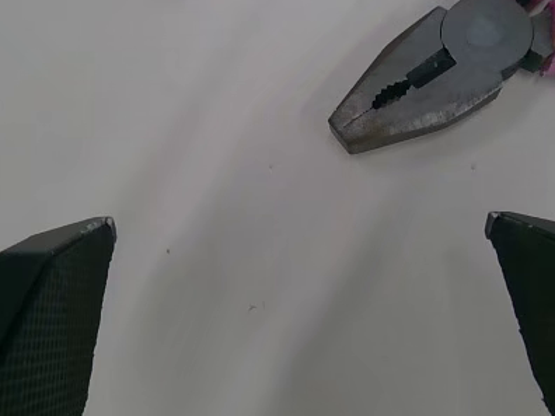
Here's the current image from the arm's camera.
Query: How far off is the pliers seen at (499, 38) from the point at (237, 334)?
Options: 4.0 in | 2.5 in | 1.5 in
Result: 4.0 in
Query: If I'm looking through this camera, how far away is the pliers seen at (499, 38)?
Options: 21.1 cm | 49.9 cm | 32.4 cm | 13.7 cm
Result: 13.7 cm
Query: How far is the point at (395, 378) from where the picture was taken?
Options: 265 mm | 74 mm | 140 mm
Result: 140 mm
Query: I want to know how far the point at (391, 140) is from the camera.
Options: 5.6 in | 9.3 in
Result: 5.6 in
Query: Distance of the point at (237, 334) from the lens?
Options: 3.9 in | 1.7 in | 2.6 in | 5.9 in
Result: 5.9 in
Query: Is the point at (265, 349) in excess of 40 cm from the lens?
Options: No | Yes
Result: No
